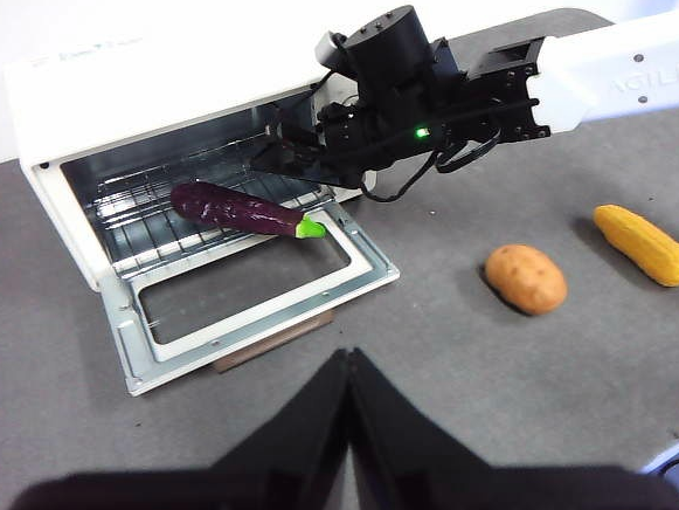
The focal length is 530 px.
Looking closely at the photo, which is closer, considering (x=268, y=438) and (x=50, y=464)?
(x=268, y=438)

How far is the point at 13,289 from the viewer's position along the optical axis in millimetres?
633

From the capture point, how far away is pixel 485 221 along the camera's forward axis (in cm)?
68.7

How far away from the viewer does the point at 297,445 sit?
84 millimetres

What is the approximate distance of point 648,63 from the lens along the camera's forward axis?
1.182ft

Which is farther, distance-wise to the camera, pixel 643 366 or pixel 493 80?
pixel 643 366

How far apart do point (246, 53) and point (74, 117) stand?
0.19 m

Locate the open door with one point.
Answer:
(250, 301)

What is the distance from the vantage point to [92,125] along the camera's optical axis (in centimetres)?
49.8

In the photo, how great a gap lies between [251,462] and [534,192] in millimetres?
710

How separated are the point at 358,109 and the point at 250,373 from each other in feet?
0.93

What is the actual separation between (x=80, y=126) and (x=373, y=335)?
1.152 ft

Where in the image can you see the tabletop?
[455,387]

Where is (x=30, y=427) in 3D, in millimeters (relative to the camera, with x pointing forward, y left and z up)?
(512, 294, -165)

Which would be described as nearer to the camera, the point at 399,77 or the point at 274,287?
the point at 399,77

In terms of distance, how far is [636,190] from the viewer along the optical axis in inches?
28.29

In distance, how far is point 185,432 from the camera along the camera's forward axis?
0.50m

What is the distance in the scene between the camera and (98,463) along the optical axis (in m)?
0.49

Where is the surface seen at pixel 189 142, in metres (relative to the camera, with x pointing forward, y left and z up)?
(0.722, 0.202, 0.152)
